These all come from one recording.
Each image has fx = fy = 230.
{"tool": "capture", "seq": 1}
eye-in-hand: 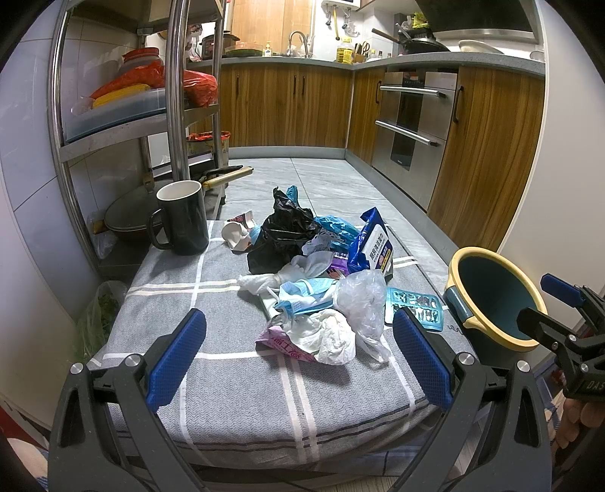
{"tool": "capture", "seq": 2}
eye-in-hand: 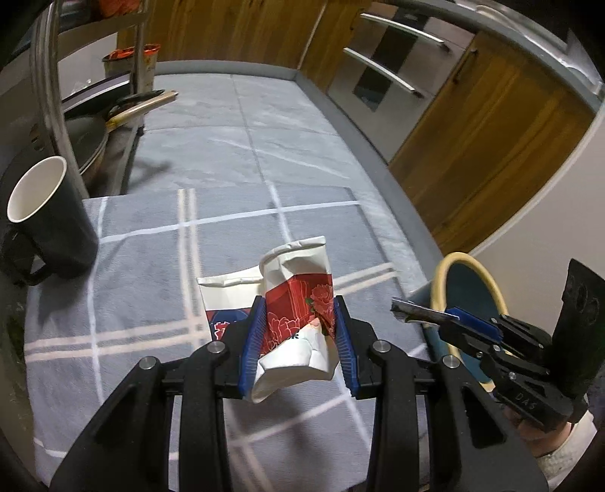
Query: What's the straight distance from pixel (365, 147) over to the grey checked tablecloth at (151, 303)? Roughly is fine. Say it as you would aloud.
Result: ninety-one centimetres
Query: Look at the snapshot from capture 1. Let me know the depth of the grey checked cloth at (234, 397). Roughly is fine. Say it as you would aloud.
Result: twenty centimetres
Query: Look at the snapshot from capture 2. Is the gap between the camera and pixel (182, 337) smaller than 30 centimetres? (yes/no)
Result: yes
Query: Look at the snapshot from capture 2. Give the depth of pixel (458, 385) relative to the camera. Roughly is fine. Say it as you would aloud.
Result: five centimetres
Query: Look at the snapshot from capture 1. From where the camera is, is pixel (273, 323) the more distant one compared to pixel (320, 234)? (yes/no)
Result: no
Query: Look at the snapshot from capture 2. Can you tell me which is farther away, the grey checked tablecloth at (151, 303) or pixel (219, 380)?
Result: the grey checked tablecloth at (151, 303)
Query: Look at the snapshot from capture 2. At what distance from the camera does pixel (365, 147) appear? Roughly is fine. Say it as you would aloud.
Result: eighty-five centimetres
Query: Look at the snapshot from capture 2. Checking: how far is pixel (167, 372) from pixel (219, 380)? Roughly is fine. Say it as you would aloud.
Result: two centimetres
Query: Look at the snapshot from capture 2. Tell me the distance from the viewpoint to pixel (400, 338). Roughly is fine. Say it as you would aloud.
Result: twenty-six centimetres
